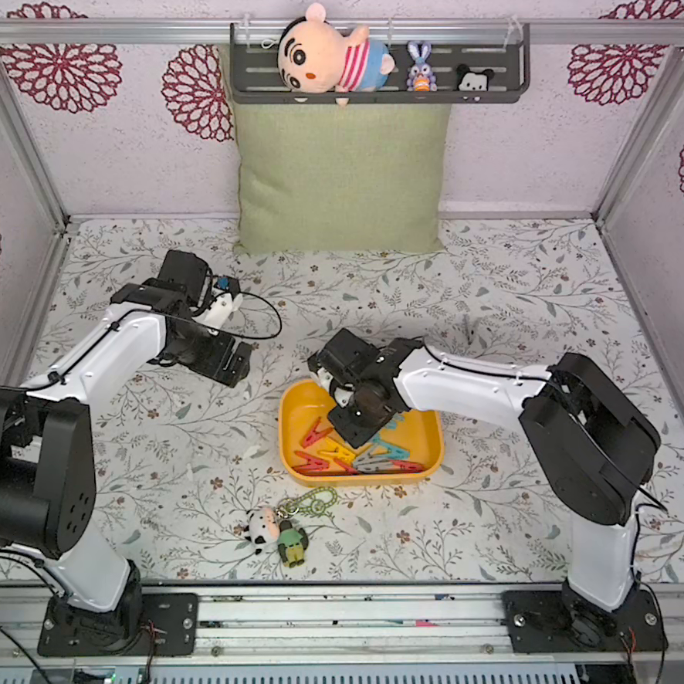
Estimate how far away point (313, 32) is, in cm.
85.2
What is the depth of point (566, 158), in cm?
119.5
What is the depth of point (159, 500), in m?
0.864
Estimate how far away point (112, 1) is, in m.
0.935
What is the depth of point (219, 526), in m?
0.838
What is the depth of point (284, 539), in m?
0.813
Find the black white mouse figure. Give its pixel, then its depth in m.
(472, 84), 0.935 m
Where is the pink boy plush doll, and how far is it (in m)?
(316, 58), 0.858 m
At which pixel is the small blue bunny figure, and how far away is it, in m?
(422, 79), 0.918 m
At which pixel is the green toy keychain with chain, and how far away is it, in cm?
(292, 541), 80.8 cm
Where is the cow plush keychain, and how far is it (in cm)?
(260, 526), 81.7 cm
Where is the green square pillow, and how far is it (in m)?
(316, 177), 1.027 m
